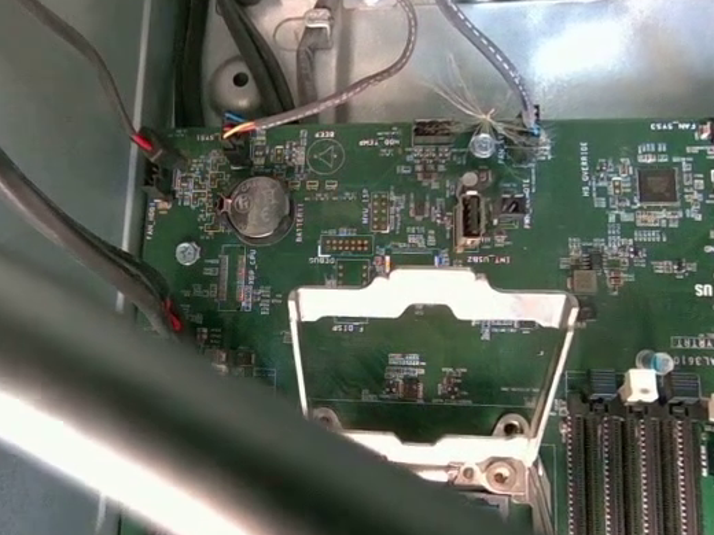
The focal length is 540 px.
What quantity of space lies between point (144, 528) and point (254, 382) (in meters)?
0.056

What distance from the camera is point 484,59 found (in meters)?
0.199

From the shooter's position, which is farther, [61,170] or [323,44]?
[323,44]

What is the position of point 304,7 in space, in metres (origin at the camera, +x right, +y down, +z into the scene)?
(-0.020, -0.099, 0.210)

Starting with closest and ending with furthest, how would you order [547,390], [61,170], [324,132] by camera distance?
[61,170] < [547,390] < [324,132]

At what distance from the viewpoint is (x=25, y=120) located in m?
0.124

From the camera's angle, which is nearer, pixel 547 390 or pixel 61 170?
pixel 61 170

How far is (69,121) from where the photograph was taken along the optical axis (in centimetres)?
14.2

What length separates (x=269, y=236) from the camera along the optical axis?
172 mm

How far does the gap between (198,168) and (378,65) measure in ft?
0.250

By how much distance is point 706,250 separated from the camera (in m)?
0.167

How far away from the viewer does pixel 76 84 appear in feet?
0.475

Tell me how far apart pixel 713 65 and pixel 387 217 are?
0.409 feet

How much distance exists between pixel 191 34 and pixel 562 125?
0.139m

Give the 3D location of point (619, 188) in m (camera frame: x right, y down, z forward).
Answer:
(0.081, -0.024, 0.172)

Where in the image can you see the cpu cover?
(437,298)

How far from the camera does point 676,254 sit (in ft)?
0.548

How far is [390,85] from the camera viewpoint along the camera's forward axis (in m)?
0.199
